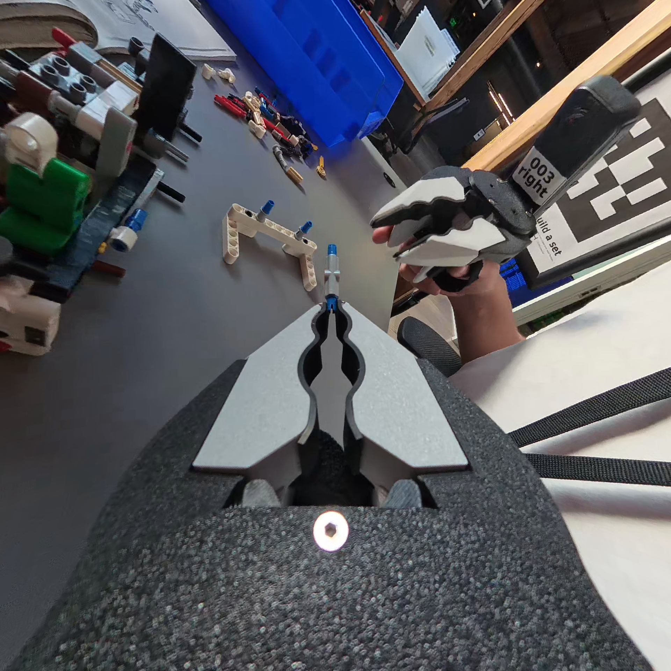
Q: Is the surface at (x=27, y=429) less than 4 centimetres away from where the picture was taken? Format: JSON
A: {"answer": false}
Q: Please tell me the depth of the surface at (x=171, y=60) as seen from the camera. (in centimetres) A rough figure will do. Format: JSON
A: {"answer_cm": 12}
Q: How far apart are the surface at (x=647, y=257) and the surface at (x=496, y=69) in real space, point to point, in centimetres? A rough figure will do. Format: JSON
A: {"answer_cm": 546}
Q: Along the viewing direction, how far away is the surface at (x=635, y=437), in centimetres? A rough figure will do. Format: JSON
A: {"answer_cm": 18}
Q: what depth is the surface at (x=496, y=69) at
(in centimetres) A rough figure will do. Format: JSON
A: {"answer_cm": 498}
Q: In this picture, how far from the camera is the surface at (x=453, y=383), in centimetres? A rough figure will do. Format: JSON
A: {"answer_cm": 34}
